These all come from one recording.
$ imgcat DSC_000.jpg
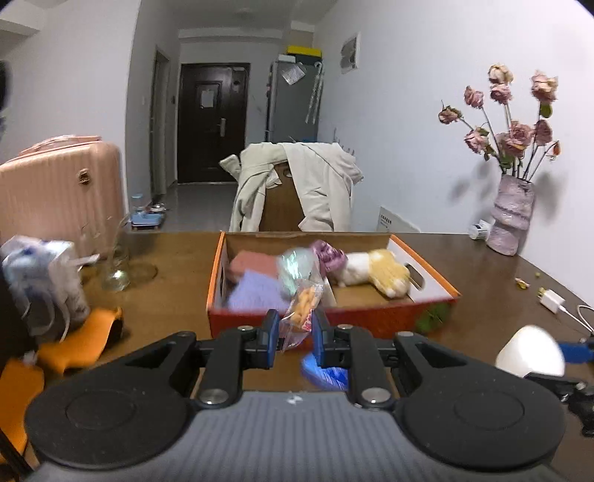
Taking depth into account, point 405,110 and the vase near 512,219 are 95.9 centimetres apart.
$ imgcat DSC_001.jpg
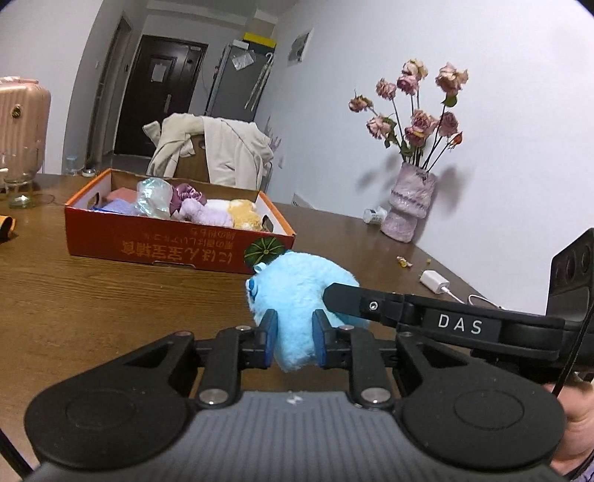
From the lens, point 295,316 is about 15.3 centimetres away.
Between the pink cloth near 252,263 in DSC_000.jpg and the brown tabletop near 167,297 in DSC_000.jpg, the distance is 15.1 centimetres.
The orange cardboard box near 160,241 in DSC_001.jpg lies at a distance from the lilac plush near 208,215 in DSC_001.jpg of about 12.4 centimetres.
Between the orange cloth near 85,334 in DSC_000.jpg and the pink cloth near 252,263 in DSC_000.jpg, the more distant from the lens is the pink cloth.
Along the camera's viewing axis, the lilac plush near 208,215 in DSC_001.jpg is 43.7 centimetres out.
